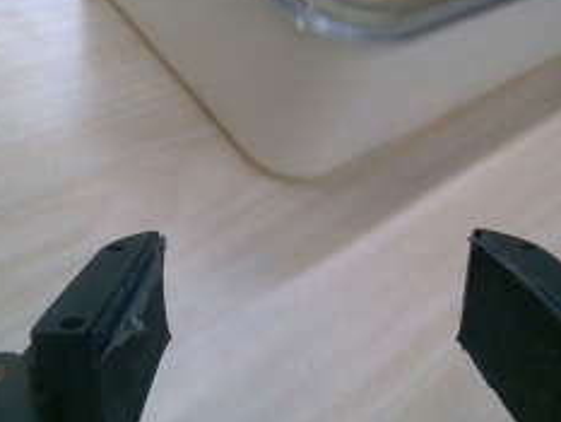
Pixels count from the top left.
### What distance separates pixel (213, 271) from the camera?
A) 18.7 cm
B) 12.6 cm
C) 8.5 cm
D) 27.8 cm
A

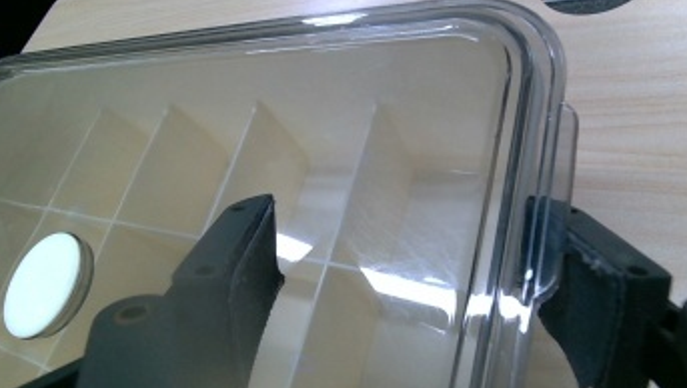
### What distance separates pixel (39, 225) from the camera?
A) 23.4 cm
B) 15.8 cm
A

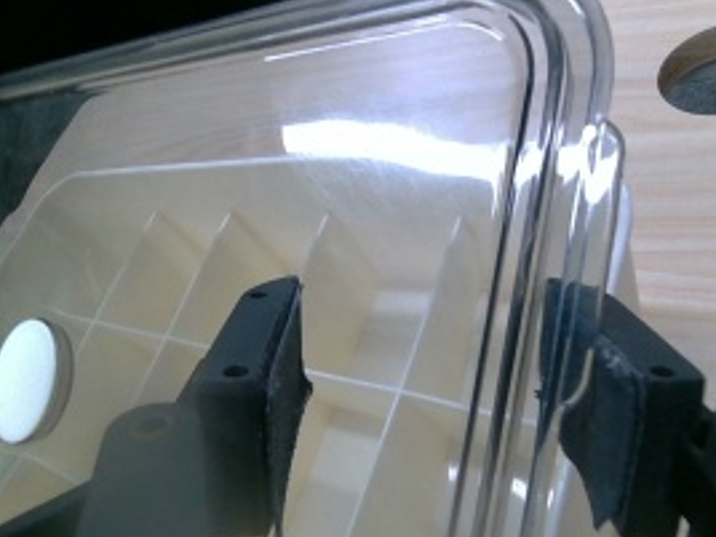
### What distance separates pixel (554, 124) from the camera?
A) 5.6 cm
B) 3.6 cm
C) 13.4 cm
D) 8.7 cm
D

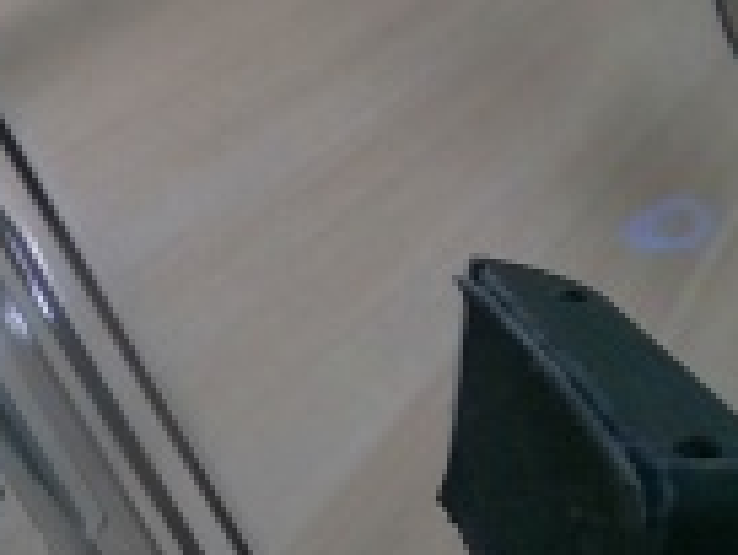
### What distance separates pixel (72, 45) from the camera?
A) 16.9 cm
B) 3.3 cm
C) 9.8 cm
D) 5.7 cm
A

